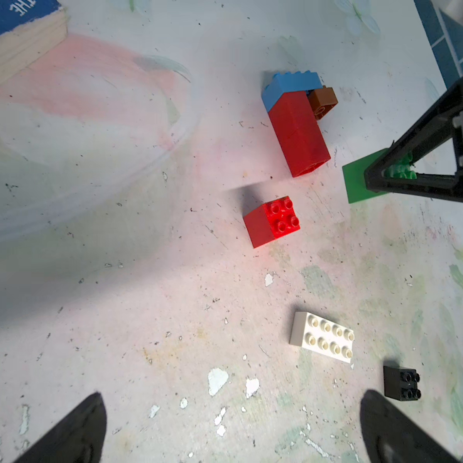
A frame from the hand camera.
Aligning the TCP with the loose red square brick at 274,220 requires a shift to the right.
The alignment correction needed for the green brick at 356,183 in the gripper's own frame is eleven centimetres to the right and three centimetres up.
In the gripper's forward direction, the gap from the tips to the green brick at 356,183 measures sixteen centimetres.
